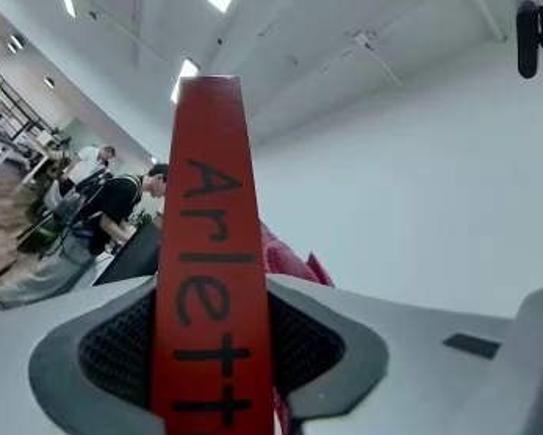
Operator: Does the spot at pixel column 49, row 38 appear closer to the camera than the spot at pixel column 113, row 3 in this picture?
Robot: No
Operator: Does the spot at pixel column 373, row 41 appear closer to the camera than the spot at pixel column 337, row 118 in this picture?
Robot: Yes
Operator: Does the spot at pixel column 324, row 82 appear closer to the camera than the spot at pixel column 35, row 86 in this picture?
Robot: Yes
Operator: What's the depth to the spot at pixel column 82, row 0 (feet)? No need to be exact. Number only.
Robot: 7
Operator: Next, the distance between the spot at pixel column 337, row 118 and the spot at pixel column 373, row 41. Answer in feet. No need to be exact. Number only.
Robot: 3
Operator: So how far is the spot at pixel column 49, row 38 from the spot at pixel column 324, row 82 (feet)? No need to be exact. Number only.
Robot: 19
